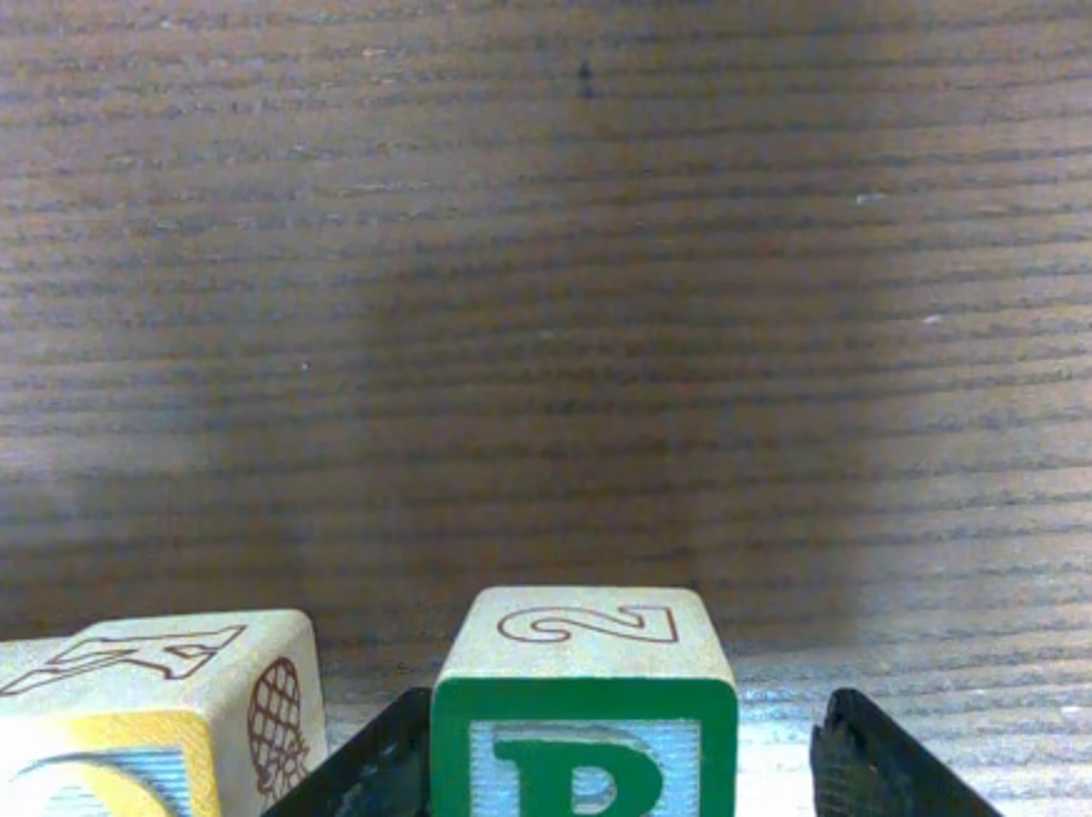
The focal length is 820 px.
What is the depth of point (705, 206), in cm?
10.2
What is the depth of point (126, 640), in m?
0.10
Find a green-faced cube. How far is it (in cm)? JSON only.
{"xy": [585, 708], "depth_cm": 7.5}
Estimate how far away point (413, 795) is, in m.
0.09
